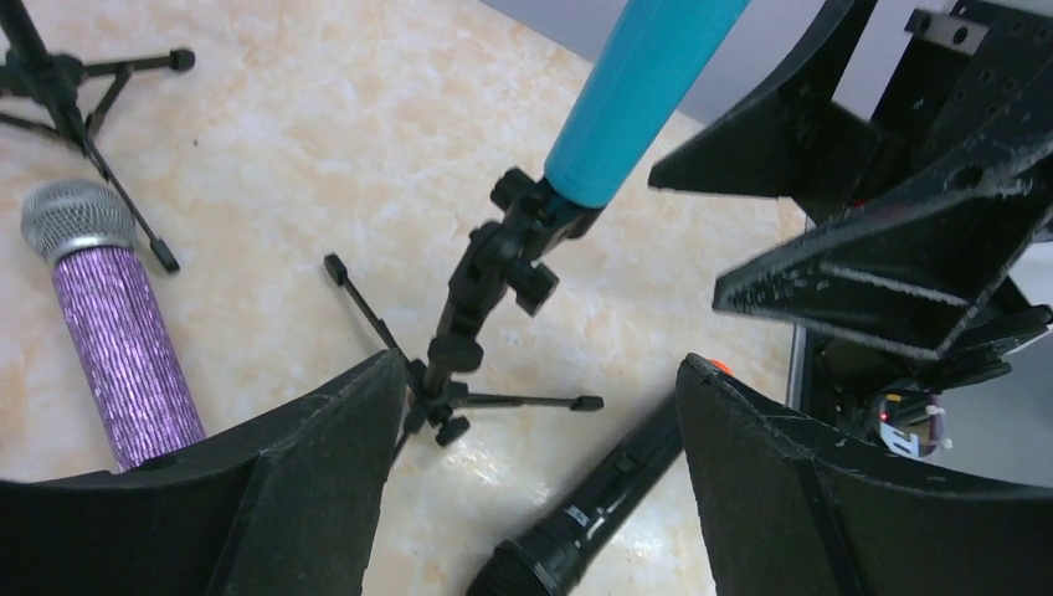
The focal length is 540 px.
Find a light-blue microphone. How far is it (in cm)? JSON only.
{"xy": [671, 31], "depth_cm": 16.3}
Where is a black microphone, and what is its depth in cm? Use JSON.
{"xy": [539, 564], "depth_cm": 27.5}
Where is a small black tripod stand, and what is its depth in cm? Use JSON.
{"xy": [41, 77], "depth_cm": 30.1}
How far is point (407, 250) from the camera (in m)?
0.401
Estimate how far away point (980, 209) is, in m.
0.168
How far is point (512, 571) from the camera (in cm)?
27.5
